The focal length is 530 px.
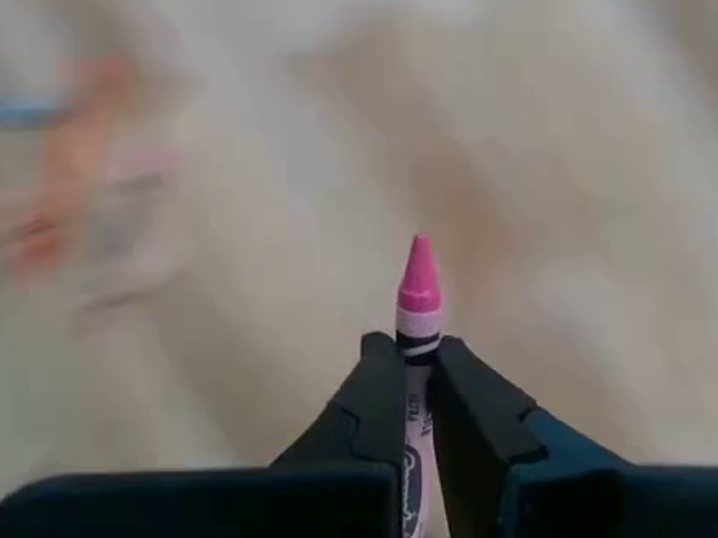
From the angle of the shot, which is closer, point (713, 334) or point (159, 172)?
point (713, 334)

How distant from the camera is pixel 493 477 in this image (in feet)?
0.202

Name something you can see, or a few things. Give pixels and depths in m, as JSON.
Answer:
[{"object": "pink crayon", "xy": [414, 282], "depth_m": 0.094}]

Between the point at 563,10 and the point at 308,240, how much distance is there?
0.368 feet

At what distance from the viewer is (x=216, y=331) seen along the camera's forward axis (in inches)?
8.83

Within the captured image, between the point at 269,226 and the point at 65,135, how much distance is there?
101 millimetres

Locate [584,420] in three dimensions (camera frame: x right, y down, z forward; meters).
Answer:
(0.078, 0.053, 0.179)

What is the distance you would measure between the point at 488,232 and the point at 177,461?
0.184m

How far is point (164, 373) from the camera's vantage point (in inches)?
9.48

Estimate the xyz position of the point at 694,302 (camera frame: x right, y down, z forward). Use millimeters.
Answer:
(103, 10, 158)

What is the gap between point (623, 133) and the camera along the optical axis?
0.502 feet

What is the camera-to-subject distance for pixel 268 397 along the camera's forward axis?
0.224 metres

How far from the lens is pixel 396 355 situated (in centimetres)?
9.3

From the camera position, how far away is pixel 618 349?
16.9 centimetres

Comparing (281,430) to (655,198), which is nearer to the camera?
(655,198)

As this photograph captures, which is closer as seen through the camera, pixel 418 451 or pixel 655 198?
pixel 418 451

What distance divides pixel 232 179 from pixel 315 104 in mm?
44

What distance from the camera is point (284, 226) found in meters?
0.200
